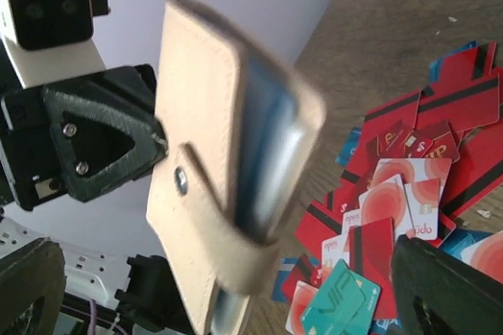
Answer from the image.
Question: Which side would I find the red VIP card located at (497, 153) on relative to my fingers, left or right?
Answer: right

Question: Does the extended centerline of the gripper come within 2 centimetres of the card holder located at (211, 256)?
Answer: yes

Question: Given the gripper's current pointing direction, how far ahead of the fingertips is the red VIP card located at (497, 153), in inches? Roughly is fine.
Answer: 8

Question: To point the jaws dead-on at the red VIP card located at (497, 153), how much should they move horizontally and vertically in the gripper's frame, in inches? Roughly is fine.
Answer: right by 9, down by 3

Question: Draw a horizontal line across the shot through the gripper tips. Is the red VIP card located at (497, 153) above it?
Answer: yes

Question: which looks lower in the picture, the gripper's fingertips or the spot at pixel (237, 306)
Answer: the spot at pixel (237, 306)

